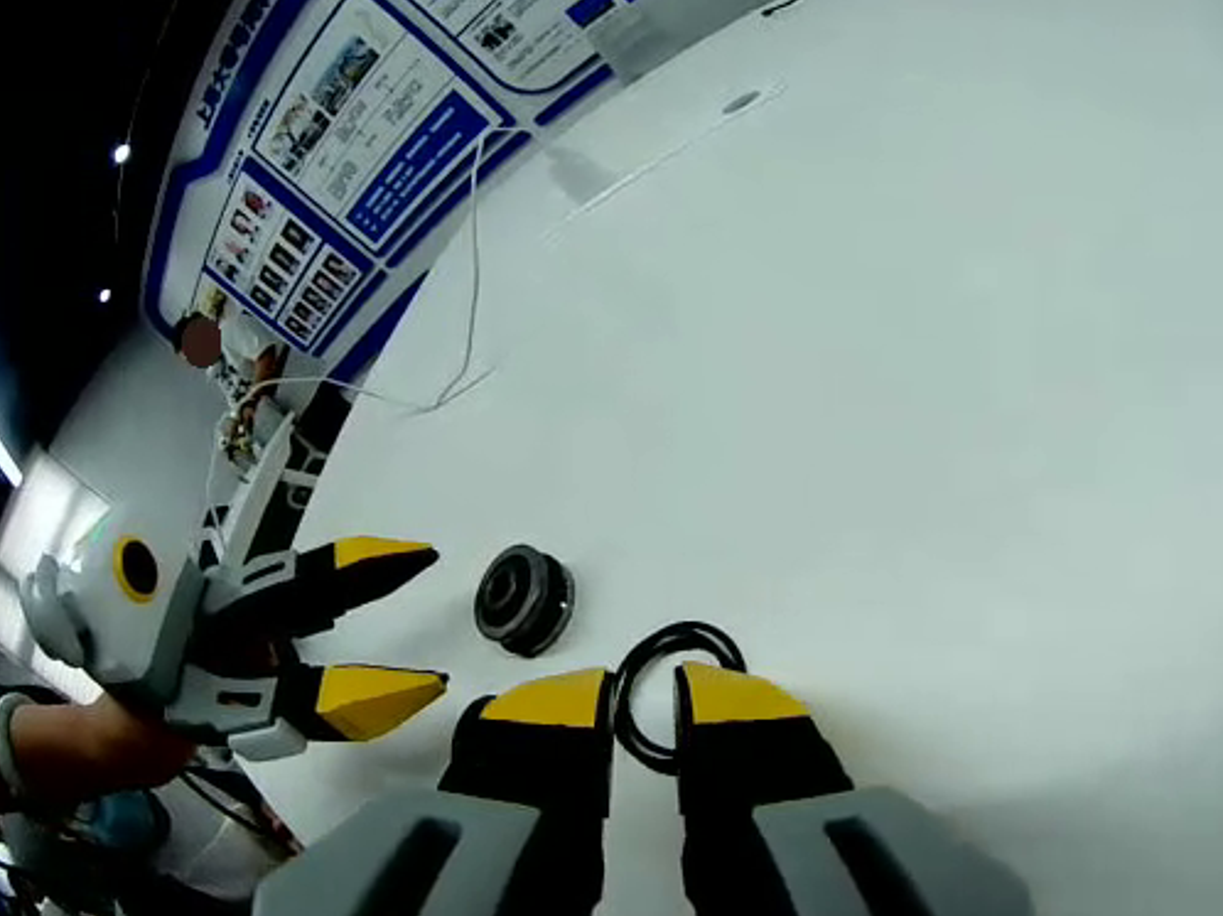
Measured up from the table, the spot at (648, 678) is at 0 cm.
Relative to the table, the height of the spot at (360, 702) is 6 cm.
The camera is 13 cm above the table.
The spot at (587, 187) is 2 cm above the table.
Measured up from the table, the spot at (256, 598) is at 9 cm.
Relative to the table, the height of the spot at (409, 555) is 4 cm.
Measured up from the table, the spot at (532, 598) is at 2 cm.
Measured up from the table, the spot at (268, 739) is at 8 cm.
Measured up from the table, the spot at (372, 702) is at 5 cm.
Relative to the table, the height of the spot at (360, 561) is 6 cm.
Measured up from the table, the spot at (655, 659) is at 0 cm.
